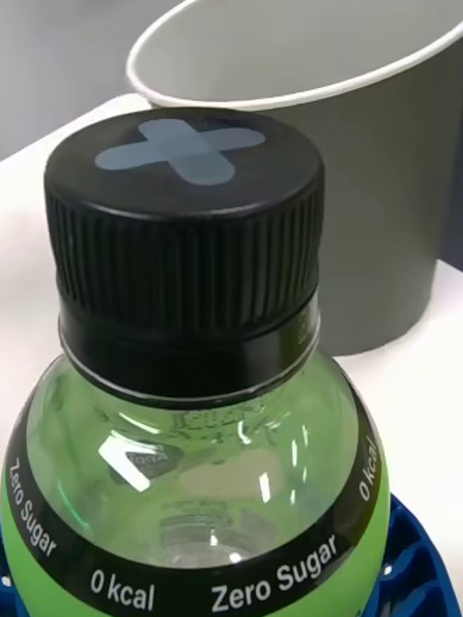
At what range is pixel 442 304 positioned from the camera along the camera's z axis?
446 mm

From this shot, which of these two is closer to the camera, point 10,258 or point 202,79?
point 202,79

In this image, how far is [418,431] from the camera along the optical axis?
1.237 feet

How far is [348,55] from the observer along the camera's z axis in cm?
41.7

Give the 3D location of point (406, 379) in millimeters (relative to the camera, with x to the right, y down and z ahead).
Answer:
(126, 52, 407)

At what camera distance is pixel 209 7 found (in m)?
0.389

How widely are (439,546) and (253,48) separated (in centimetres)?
36.3

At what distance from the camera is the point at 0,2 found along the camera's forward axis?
1.417 meters

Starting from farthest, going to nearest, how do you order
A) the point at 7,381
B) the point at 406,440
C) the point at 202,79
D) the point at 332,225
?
the point at 7,381
the point at 202,79
the point at 406,440
the point at 332,225

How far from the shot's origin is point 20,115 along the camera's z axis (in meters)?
1.618

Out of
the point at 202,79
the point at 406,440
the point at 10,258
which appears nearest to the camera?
the point at 406,440

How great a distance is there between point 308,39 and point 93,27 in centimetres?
143.9

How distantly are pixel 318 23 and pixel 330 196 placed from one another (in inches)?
7.27

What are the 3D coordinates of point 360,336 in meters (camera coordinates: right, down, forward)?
(0.095, 0.021, 0.416)

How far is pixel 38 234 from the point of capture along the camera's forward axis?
2.169 ft

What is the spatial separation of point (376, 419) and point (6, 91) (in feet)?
5.106

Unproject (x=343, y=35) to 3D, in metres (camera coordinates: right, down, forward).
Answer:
(0.083, -0.203, 0.409)

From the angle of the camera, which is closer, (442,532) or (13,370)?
(442,532)

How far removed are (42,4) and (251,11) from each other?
1370 mm

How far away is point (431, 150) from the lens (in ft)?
1.006

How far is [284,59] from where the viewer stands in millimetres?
428

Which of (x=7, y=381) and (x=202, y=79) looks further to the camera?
(x=7, y=381)

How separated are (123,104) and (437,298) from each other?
61.3 centimetres
